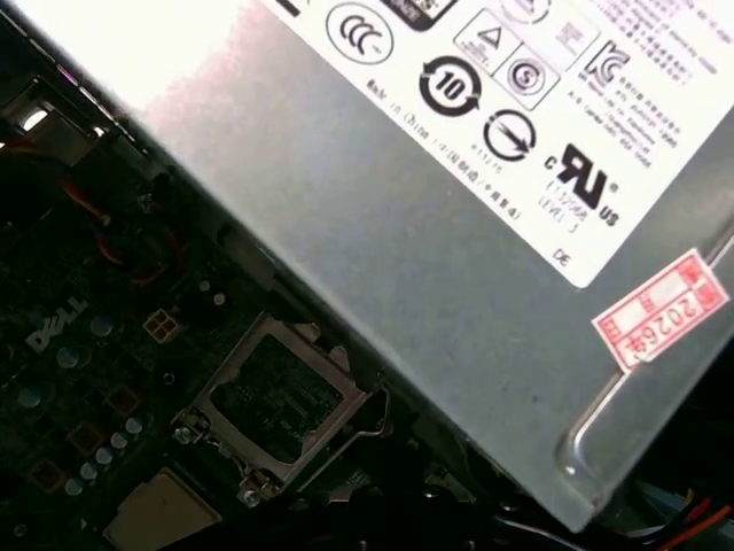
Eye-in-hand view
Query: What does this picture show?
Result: It shows the inside of a computer, with a large grey metal box bearing a white label above a dark circuit board.
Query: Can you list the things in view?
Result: A metal box with a white label and a red-and-white sticker, a circuit board, a metal-framed processor socket, and some wires.
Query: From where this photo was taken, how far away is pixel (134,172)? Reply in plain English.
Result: The camera sees pixel (134,172) at a depth of 18.7 centimeters.
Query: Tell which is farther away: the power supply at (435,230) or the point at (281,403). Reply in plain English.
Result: Comparing the power supply at (435,230) with the point at (281,403), the object at greater depth is the point at (281,403).
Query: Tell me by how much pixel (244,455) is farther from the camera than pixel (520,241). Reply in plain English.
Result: Pixel (244,455) is farther from the camera than pixel (520,241) by 12.9 centimeters.
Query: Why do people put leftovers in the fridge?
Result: The cold slows the growth of germs, so the food stays safe to eat for longer.
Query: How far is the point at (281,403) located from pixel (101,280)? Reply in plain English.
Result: The actual distance between the point at (281,403) and pixel (101,280) is close to 8.7 centimeters.
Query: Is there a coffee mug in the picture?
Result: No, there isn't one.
